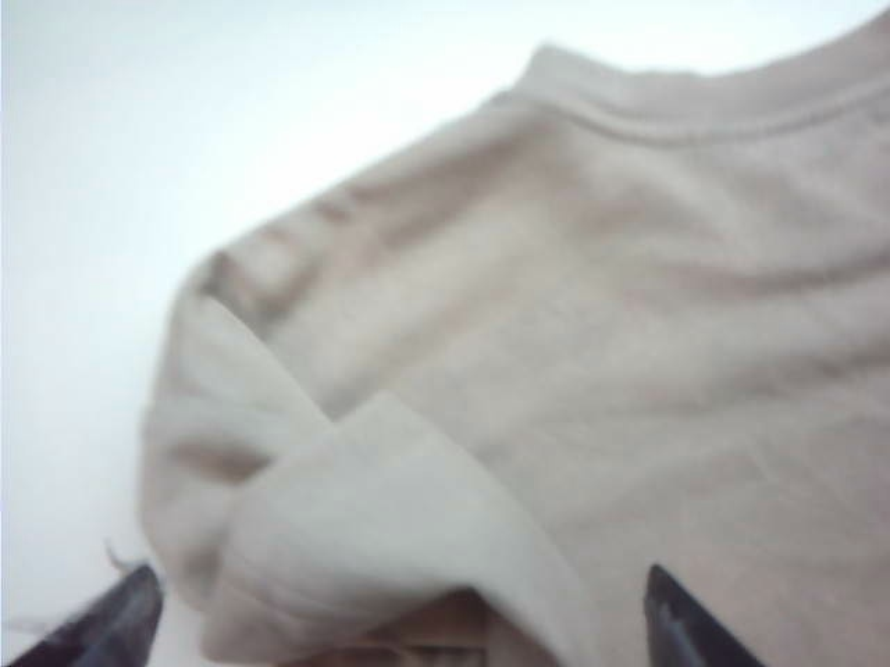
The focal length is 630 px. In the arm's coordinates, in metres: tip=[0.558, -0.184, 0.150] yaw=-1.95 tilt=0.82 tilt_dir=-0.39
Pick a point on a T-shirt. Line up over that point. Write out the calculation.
T-shirt: pixel (566, 348)
Spot straight below the gripper: (409, 574)
Offset right in the picture ≈ 0.045 m
Offset up in the picture ≈ 0.066 m
Picture right, in the arm's axes = (cos(yaw), sin(yaw)) = (cos(-1.95), sin(-1.95)) = (-0.370, -0.929)
Picture up, in the arm's axes = (-sin(yaw), cos(yaw)) = (0.929, -0.370)
Move = offset right × picture right + offset up × picture up = 0.045 × (-0.370, -0.929) + 0.066 × (0.929, -0.370) = (0.045, -0.066) m
Goal = tip + move = (0.558, -0.184) + (0.045, -0.066) = (0.603, -0.250) m
Length of the move = √(0.045² + (-0.066)²) = 0.080 m
Lined up before moving (within 0.02 m)? 0.080 ≥ 0.02, so no
